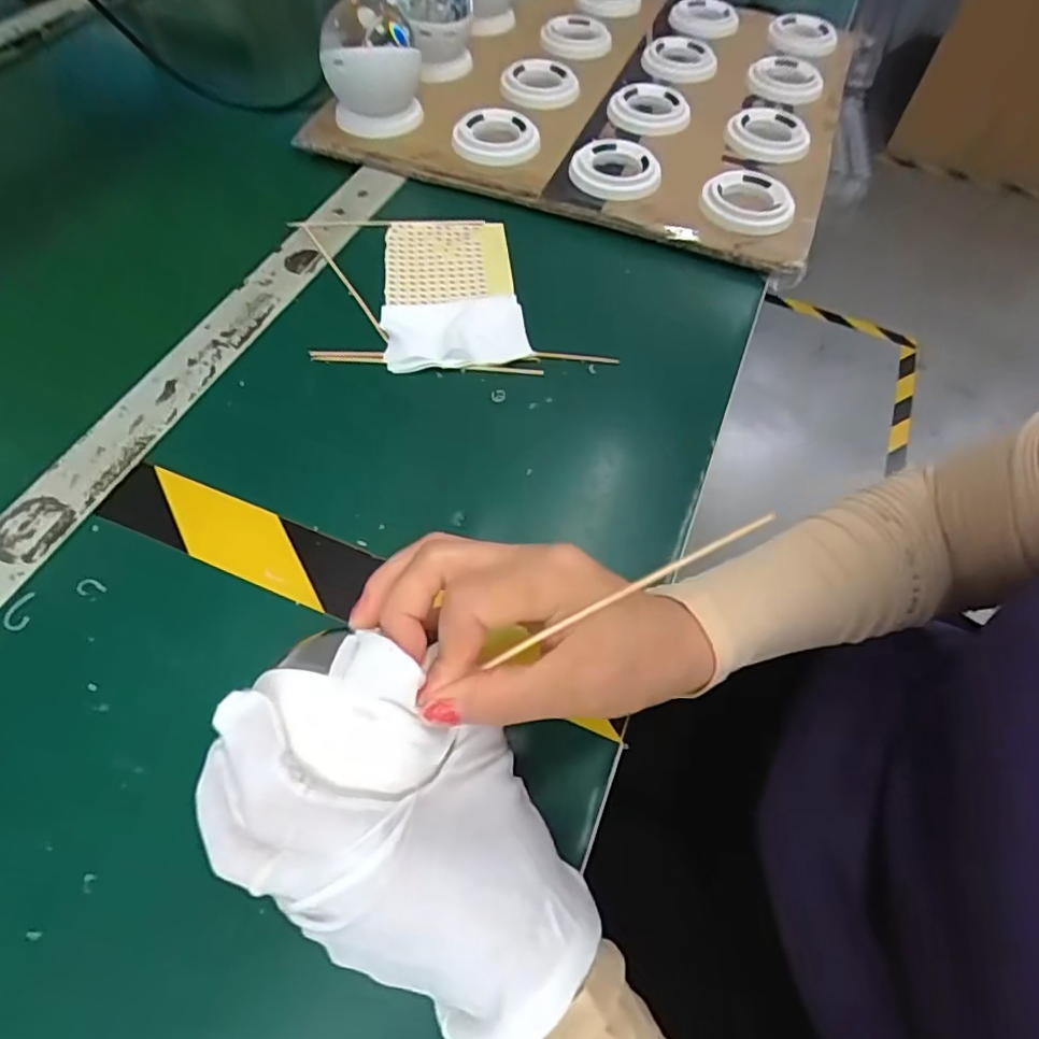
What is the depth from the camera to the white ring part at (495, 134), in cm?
51.3
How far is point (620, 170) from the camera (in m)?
0.481
